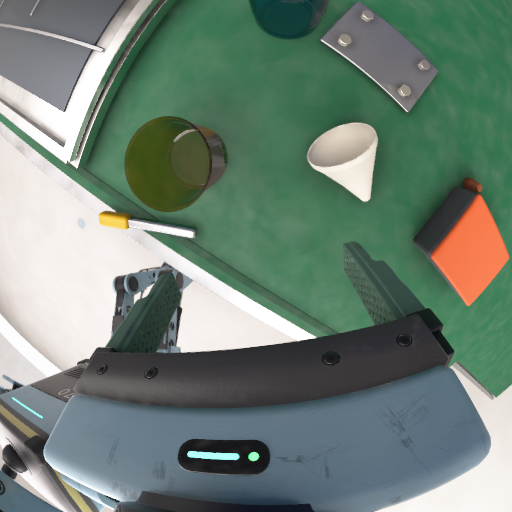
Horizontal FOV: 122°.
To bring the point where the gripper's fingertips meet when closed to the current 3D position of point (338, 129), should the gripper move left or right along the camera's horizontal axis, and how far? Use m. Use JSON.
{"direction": "right", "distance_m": 0.102}

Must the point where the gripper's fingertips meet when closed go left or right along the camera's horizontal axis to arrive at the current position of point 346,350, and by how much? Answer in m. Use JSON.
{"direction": "right", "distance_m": 0.022}

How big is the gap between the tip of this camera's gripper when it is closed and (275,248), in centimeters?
19.7

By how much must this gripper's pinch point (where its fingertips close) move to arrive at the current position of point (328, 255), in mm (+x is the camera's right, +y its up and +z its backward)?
(106, 11, -192)

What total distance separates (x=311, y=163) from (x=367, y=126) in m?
0.083

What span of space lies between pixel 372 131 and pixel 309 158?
3.22 inches

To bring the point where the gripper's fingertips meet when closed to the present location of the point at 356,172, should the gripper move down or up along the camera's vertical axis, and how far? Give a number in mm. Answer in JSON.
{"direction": "up", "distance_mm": 98}

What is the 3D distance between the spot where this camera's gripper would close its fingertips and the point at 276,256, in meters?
0.202

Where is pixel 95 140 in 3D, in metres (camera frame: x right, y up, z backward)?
(-0.252, 0.181, -0.289)

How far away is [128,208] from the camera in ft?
1.093

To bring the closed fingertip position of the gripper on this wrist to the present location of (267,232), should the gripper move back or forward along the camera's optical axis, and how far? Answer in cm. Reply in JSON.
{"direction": "forward", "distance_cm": 18.5}

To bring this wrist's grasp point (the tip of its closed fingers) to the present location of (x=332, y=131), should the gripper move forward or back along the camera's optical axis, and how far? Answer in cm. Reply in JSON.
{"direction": "forward", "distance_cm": 11.2}

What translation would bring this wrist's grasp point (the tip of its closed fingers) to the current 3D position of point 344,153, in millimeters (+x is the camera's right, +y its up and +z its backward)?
(113, 142, -123)

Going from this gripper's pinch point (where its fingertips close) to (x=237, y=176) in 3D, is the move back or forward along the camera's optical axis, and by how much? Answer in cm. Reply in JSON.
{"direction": "forward", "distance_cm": 15.3}

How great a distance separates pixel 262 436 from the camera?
0.039 meters

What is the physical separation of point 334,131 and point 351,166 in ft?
0.276

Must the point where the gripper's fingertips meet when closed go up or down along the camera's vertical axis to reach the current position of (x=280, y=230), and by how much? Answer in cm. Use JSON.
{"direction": "up", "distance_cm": 4.6}

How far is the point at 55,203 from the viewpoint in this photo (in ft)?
4.109

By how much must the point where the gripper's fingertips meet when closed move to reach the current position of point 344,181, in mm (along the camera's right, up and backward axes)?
(98, 94, -96)

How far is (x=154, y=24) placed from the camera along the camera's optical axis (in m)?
0.198
